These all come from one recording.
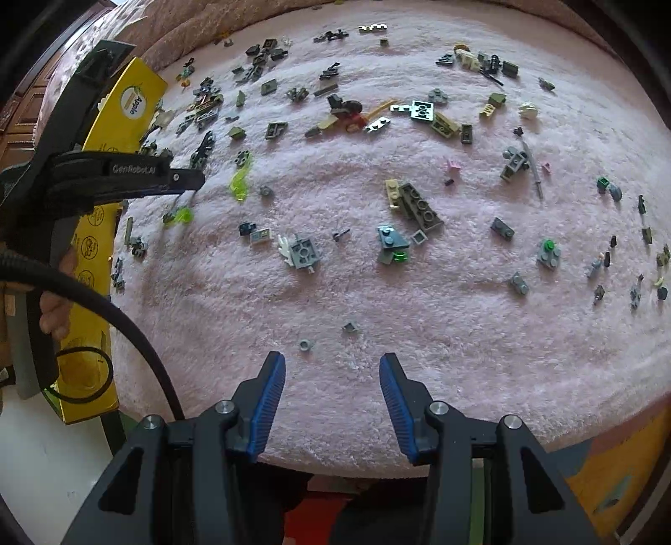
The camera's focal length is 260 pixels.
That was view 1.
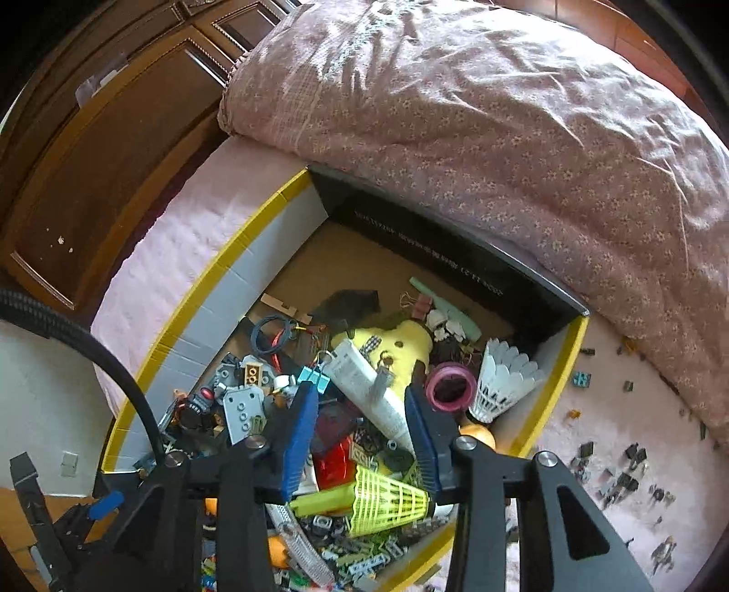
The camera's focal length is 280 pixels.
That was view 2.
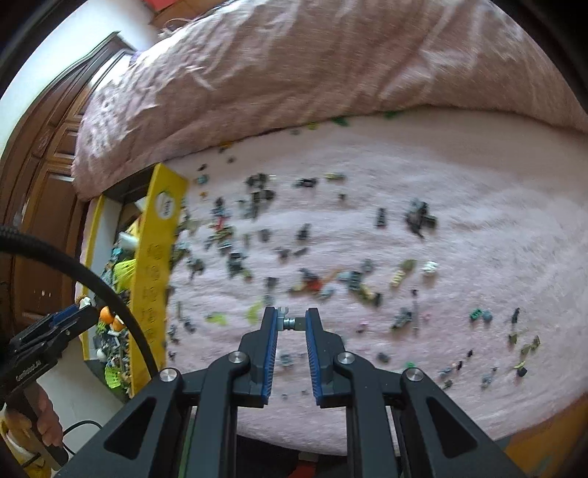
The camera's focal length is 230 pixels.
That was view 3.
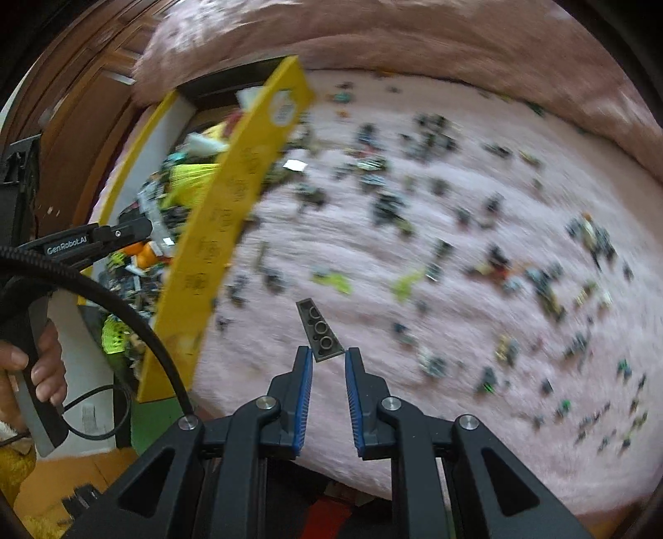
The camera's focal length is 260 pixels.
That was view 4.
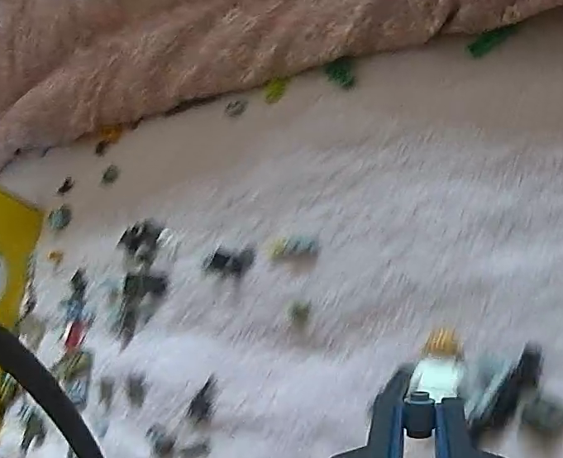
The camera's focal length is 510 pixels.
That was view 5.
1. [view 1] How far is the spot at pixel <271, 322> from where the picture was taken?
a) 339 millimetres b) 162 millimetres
b
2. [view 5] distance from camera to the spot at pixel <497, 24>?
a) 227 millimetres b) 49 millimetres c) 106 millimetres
a
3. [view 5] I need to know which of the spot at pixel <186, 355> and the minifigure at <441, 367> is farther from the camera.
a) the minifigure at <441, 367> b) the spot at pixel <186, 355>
b
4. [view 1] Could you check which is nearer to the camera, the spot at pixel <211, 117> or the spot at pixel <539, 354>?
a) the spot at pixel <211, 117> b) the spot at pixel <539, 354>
b
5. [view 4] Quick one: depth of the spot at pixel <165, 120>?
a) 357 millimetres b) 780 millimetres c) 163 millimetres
a
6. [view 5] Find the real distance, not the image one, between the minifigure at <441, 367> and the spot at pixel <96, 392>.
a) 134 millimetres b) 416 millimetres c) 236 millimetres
c
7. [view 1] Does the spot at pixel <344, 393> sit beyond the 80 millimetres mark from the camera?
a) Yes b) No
a
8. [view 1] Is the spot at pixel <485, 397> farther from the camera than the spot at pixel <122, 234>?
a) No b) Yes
a
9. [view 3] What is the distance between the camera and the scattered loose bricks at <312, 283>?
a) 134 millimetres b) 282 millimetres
b
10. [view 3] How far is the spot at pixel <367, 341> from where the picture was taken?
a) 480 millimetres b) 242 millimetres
b
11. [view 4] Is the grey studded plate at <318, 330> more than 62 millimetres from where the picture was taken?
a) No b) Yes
b
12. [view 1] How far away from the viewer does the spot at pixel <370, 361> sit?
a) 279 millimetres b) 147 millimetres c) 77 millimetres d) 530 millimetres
b
